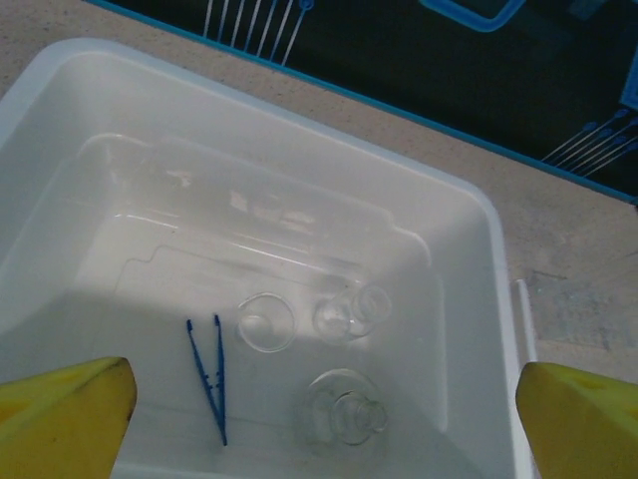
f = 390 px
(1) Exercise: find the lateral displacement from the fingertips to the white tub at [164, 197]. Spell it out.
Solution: fourteen centimetres to the left
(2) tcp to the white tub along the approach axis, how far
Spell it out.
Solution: twenty-six centimetres
